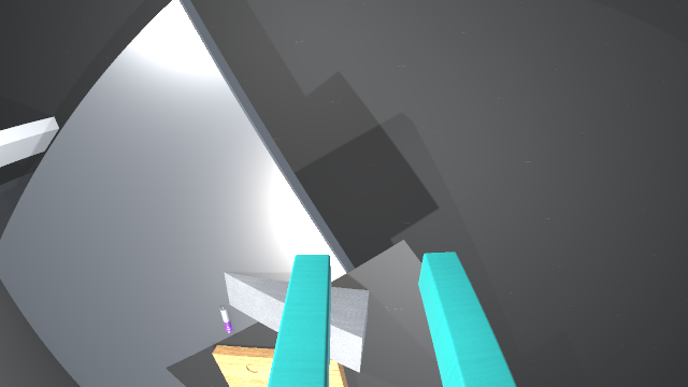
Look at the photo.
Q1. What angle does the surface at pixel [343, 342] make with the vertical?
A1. 66°

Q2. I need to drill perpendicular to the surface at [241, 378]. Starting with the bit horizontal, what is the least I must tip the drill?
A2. 90°

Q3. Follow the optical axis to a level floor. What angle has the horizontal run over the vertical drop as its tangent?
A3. 21°

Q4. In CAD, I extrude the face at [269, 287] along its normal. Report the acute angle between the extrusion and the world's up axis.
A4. 90°

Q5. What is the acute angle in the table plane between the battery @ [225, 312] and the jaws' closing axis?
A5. 88°

